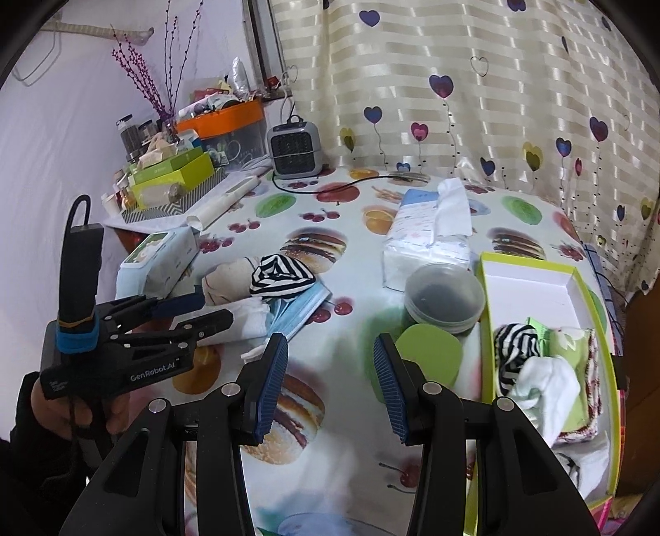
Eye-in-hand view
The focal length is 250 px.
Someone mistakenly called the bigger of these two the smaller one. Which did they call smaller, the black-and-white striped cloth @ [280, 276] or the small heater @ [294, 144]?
The small heater
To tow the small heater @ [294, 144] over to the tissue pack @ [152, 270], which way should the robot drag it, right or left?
Left
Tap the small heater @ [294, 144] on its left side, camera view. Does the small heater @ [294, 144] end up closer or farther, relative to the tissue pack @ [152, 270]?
Farther
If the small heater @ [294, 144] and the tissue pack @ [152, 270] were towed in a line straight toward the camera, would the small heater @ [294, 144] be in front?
No
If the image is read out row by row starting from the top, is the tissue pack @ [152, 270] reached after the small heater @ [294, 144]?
Yes
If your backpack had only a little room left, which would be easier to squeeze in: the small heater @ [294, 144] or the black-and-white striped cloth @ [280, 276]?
The black-and-white striped cloth
